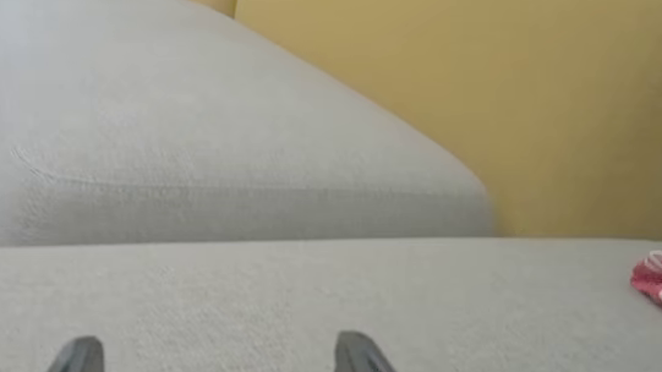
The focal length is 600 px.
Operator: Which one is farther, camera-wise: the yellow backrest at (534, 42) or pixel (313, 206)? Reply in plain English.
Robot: The yellow backrest at (534, 42), it's more distant.
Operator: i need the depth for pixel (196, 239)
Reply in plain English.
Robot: Around 54.2 cm.
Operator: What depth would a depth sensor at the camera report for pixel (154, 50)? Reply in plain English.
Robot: Estimated at 85.7 cm.
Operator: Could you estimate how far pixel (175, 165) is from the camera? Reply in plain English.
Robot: About 55.5 cm.
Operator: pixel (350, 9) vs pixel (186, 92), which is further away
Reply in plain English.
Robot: Pixel (350, 9) is farther.
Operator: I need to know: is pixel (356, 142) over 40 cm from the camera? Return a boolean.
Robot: true
